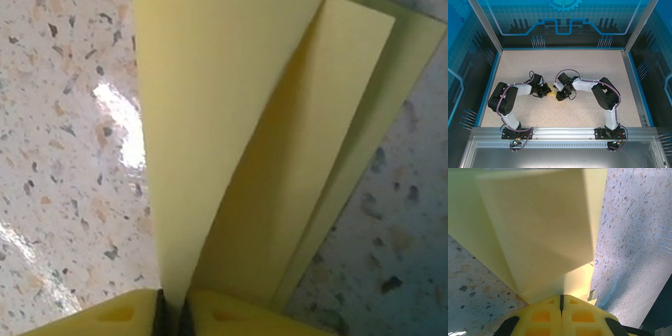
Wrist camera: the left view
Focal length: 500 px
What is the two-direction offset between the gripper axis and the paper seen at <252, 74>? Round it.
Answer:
Move 0 in to the right and 2 in up.
